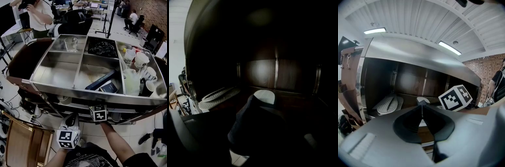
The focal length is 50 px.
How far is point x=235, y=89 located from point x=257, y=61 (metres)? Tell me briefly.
roughly 0.286 m

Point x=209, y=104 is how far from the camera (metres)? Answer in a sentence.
The camera is 0.152 m from point x=209, y=104.

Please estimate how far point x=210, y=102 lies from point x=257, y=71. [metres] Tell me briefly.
Just about 0.383 m.

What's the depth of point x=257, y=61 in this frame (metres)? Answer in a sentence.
The depth is 0.389 m.

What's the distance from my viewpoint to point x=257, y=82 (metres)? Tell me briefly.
About 0.433 m.

